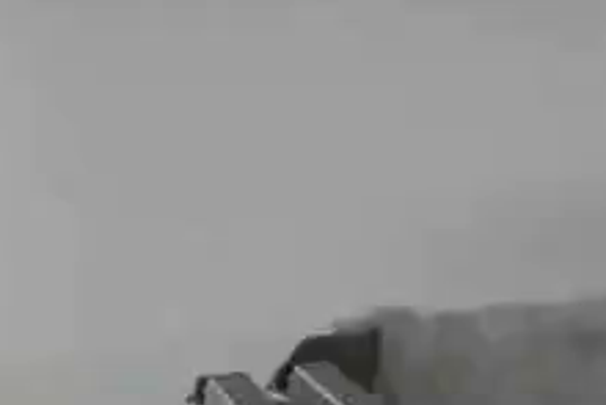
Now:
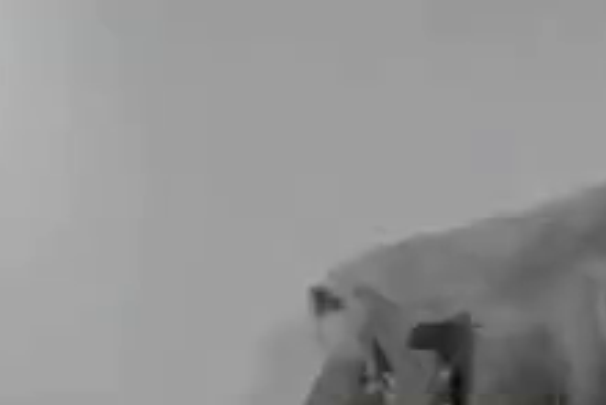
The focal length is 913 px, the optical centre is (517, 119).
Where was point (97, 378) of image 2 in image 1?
out of view
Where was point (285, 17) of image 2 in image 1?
[356, 298]
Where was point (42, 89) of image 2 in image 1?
out of view
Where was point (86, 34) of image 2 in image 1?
out of view
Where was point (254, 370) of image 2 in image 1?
out of view
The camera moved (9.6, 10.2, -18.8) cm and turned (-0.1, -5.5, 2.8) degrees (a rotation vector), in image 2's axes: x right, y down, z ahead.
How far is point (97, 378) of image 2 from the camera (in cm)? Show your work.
Same point in image 1: out of view, so can't triangulate
Depth ≈ 27.8 cm
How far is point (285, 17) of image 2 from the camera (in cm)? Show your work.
Same point in image 1: (356, 298)
Lens distortion: small
Without the rotation = (356, 298) rotated by (0.1, 5.5, -2.8) degrees = (454, 300)
Parallax in y = 300 − 17 = 283 px
Pixels from centre = 300 − 119 = 181 px
Depth = (focal length × move down − pixels from centre × move ahead) / parallax = (913 × 10.2 − 181 × (-18.8)) / 283 = (9312.6 − (-3402.8)) / 283 = 12715.4 / 283 = 44.9 cm
